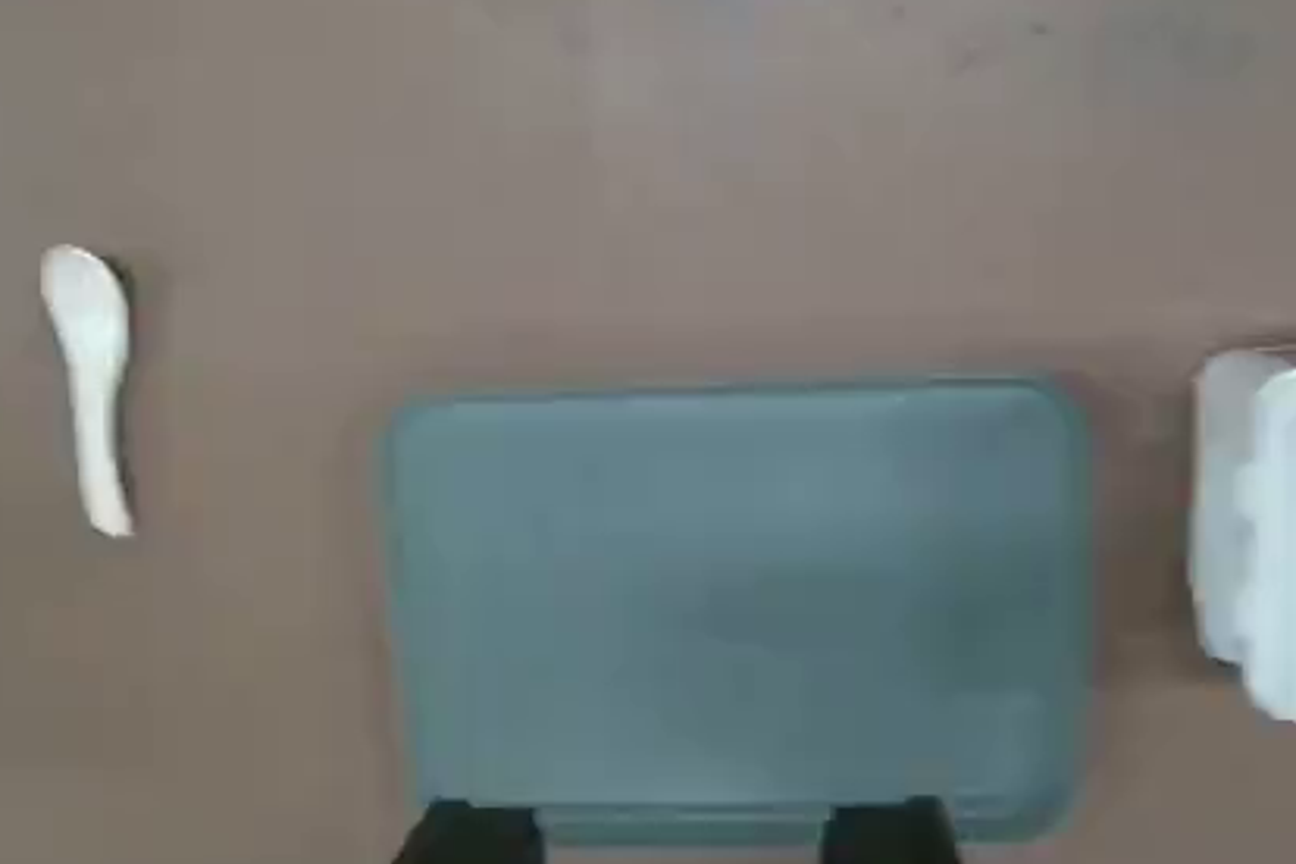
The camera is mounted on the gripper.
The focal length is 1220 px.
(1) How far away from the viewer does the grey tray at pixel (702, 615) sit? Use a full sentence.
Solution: The distance between the lens and the grey tray at pixel (702, 615) is 62.2 cm.
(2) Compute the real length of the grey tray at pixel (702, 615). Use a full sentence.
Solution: Taking its longest dimension, the grey tray at pixel (702, 615) measures about 35.7 cm.
